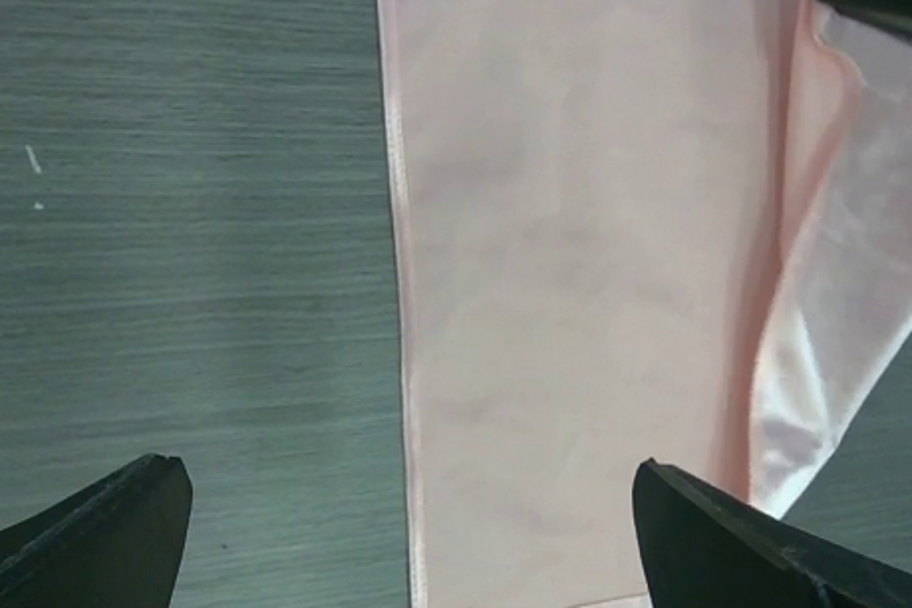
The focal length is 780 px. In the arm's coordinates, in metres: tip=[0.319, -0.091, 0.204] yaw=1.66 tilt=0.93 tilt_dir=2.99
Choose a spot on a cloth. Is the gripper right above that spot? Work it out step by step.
Cloth: pixel (688, 197)
Going straight down, the gripper lands at: (274, 429)
Offset right in the picture ≈ 0.203 m
Offset up in the picture ≈ 0.112 m
Picture right, in the arm's axes = (cos(yaw), sin(yaw)) = (cos(1.66), sin(1.66)) = (-0.089, 0.996)
Picture up, in the arm's axes = (-sin(yaw), cos(yaw)) = (-0.996, -0.089)
Move = offset right × picture right + offset up × picture up = 0.203 × (-0.089, 0.996) + 0.112 × (-0.996, -0.089) = (-0.130, 0.192) m
New position = tip + move = (0.319, -0.091) + (-0.130, 0.192) = (0.189, 0.101) m
Length of the move = √((-0.130)² + 0.192²) = 0.232 m
Lined up (within 0.02 m)? 0.232 ≥ 0.02, so no
